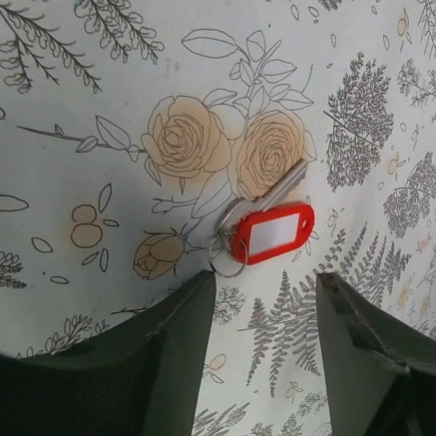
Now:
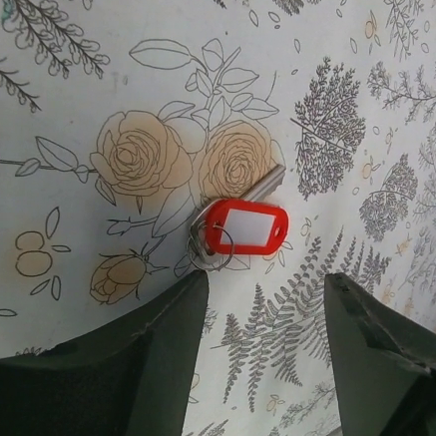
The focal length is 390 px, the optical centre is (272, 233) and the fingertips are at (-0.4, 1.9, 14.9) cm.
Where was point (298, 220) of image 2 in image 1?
[326, 211]
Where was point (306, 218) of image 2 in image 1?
[333, 209]
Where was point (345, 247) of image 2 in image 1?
[368, 241]
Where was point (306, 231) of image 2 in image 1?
[333, 223]
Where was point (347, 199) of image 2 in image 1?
[373, 193]
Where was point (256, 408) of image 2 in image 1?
[276, 394]
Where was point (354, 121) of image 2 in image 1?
[383, 116]
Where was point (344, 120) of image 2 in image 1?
[374, 115]
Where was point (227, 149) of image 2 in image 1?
[264, 137]
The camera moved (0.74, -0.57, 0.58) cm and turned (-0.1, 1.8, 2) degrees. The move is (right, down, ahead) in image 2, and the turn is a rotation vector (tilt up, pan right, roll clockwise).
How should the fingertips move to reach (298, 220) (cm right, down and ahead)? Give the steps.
Same point in image 1: (326, 211)
Lens distortion: small
Without the rotation = (326, 211) rotated by (0.1, -1.8, -2) degrees = (313, 209)
Parallax in x = 313 - 298 = 15 px
Pixels from centre = 313 - 272 = 41 px
Depth = (focal length * move right - pixels from centre * move ahead) / parallax = (390 * 0.74 - 41 * 0.58) / 15 = (288.6 - 23.78) / 15 = 264.82 / 15 = 17.7 cm
Right of the camera = (x - centre x) * depth / focal length = (298 - 272) * 17.7 / 390 = 1.2 cm
Down from the camera = (y - centre y) * depth / focal length = (220 - 233) * 17.7 / 390 = -0.6 cm
Offset = (right, down, depth) - fingertips = (1.2, -0.6, 17.7) - (-0.4, 1.9, 14.9) = (1.6, -2.5, 2.8) cm
Between the fingers? no
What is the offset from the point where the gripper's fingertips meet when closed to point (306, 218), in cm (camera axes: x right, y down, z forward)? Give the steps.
Same point in image 1: (333, 209)
Lens distortion: small
Without the rotation = (333, 209) rotated by (0.1, -1.8, -2) degrees = (320, 207)
Parallax in x = 320 - 306 = 14 px
Pixels from centre = 320 - 272 = 48 px
Depth = (focal length * move right - pixels from centre * move ahead) / parallax = (390 * 0.74 - 48 * 0.58) / 14 = (288.6 - 27.84) / 14 = 260.76 / 14 = 18.6 cm
Right of the camera = (x - centre x) * depth / focal length = (306 - 272) * 18.6 / 390 = 1.6 cm
Down from the camera = (y - centre y) * depth / focal length = (218 - 233) * 18.6 / 390 = -0.7 cm
Offset = (right, down, depth) - fingertips = (1.6, -0.7, 18.6) - (-0.4, 1.9, 14.9) = (2.0, -2.6, 3.7) cm
Between the fingers? no
